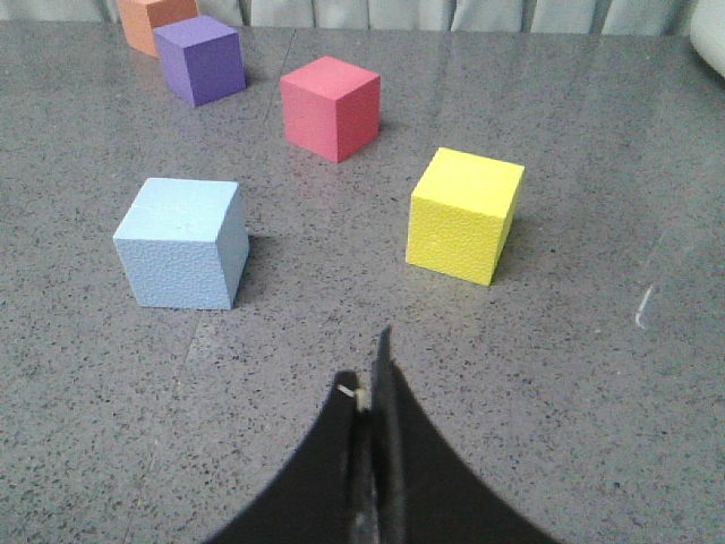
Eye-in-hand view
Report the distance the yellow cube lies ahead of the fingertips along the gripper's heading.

9.6 inches

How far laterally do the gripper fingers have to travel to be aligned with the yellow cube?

right by 2.4 inches

